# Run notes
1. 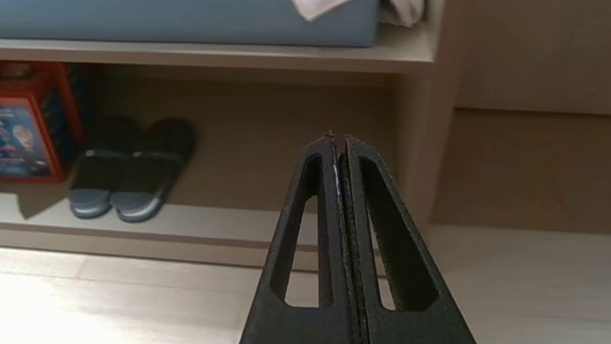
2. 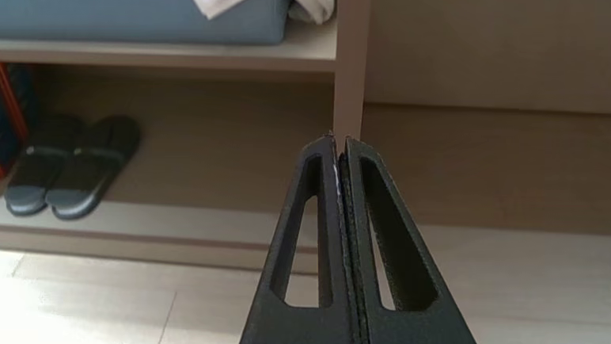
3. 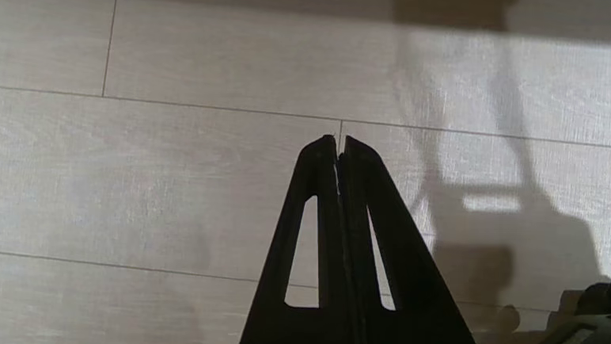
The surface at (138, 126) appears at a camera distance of 61 cm.
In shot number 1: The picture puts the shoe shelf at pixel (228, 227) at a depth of 91 cm.
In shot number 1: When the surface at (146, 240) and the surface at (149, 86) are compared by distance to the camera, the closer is the surface at (146, 240).
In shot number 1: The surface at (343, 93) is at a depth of 122 cm.
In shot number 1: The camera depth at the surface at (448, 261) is 94 cm.
